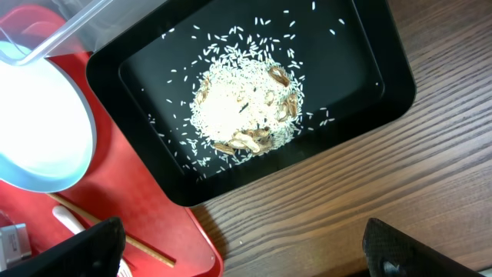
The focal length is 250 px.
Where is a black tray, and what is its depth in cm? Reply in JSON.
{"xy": [359, 83], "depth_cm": 25.3}
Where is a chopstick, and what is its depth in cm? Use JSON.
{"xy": [55, 196], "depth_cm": 34.5}
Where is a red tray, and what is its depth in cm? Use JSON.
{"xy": [118, 191], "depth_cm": 33.4}
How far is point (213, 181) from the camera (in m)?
0.305
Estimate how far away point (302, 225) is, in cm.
32.3
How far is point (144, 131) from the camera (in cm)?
28.5
